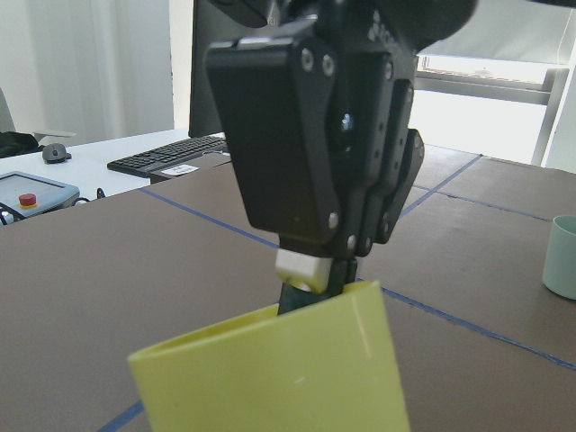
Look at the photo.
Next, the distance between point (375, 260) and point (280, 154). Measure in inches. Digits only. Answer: 18
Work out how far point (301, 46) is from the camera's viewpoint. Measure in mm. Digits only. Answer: 115
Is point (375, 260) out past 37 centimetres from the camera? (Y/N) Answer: Y.
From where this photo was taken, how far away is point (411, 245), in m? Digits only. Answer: 0.61
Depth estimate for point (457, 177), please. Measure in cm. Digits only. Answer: 92
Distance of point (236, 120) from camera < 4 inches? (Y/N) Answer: N.
